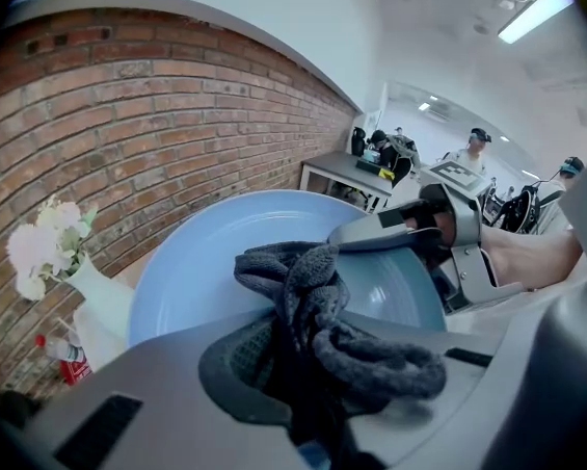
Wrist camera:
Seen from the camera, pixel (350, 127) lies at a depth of 2498 mm.
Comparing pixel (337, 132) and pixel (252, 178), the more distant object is pixel (337, 132).
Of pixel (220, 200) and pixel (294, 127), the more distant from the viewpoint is pixel (294, 127).
